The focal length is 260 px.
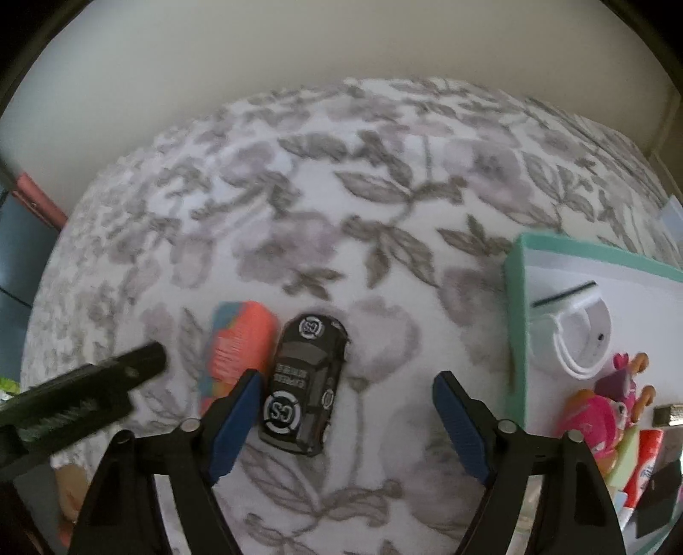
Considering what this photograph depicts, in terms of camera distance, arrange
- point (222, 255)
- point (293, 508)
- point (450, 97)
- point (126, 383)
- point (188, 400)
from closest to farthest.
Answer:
point (126, 383) < point (293, 508) < point (188, 400) < point (222, 255) < point (450, 97)

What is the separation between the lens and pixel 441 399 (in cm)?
9.7

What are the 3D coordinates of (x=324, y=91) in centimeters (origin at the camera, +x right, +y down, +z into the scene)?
(-2.8, -26.6, 25.4)

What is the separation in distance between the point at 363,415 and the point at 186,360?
0.121 m

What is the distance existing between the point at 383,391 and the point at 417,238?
0.090 m

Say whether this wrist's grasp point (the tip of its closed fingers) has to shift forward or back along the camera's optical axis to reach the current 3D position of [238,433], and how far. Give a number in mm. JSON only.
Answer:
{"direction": "back", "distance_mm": 49}

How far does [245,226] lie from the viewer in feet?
0.597

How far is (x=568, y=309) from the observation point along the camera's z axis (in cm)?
8.5

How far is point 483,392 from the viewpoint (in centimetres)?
11.3

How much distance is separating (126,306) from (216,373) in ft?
0.508

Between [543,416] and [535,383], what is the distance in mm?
20

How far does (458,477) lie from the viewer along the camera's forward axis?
3.91 inches

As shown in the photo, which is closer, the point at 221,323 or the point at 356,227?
the point at 221,323

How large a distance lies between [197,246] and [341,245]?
0.398ft

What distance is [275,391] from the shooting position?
107 millimetres

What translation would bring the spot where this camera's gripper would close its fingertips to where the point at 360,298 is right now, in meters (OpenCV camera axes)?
(0.007, -0.038, 0.015)

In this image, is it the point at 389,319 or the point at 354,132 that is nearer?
the point at 389,319

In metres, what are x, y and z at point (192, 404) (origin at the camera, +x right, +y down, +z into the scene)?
(-0.099, 0.066, 0.138)

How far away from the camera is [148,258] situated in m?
0.198

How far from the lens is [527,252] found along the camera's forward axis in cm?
11.7

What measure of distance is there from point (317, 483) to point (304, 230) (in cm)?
15.2

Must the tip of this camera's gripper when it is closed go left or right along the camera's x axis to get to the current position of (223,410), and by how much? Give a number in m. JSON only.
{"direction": "left", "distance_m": 0.044}

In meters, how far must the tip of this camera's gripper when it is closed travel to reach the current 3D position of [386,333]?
0.028

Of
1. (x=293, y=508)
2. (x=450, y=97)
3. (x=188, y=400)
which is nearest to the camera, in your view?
(x=293, y=508)

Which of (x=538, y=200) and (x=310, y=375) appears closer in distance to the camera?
(x=310, y=375)

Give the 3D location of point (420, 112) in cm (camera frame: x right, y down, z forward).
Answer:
(7.4, -18.6, 20.3)

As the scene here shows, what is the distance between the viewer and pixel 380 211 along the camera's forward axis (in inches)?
6.42
